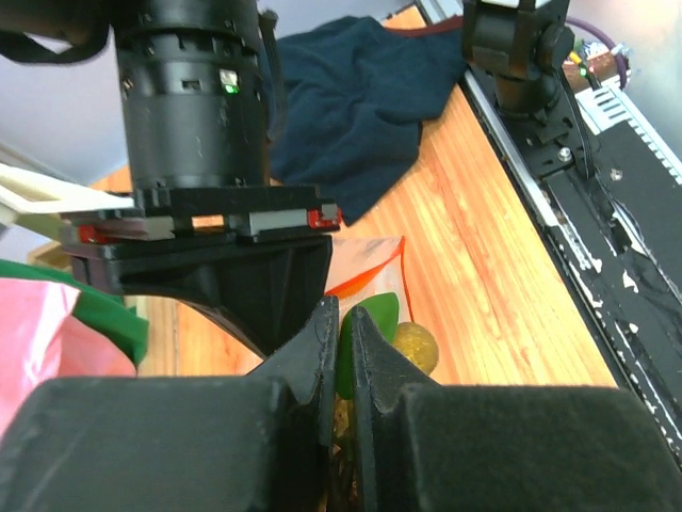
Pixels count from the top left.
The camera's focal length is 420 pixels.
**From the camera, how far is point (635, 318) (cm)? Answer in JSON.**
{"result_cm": 35.6}

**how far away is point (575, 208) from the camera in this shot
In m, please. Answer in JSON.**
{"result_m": 0.409}

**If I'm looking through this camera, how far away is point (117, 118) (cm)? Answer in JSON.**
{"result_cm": 70.8}

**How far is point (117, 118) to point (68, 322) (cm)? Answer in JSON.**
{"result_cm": 47.0}

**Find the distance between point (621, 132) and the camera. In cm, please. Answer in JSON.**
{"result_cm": 41.5}

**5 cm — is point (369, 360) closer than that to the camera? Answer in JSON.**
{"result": false}

